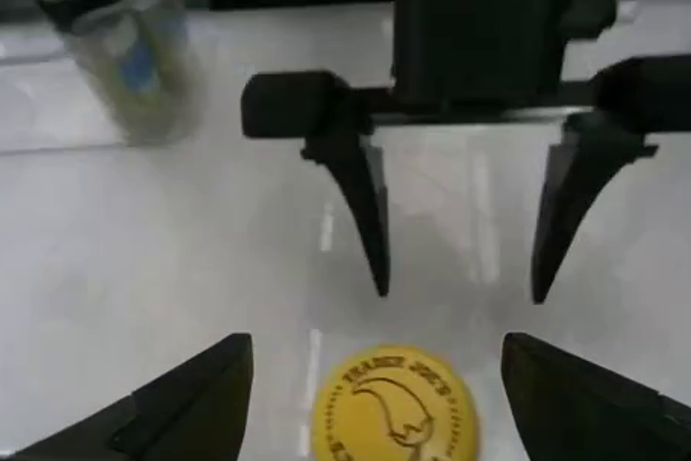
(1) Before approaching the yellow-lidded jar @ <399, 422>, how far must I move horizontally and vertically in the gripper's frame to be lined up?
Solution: It's 0.3 inches to the right and 1.1 inches down in the gripper's frame.
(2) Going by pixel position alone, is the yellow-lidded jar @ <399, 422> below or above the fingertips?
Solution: In the photo, the yellow-lidded jar @ <399, 422> is below the fingertips.
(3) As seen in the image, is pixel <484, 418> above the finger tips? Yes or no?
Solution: No.
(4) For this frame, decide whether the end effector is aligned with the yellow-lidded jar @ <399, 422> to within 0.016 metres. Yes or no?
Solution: no
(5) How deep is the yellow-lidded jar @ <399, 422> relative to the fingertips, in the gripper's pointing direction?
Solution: 0.5 inches in the pointing direction.
